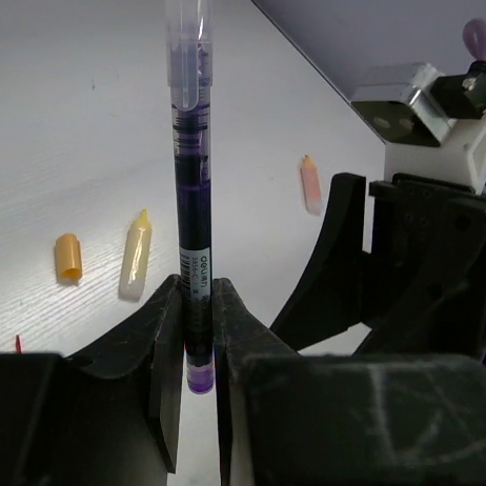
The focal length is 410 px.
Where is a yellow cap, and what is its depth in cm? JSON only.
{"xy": [68, 248], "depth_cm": 39.0}
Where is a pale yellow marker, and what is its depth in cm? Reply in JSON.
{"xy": [139, 239], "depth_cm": 43.7}
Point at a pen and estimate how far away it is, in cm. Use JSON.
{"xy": [195, 207], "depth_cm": 11.1}
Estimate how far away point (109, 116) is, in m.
0.514
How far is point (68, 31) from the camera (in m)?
0.559
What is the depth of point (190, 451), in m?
0.363
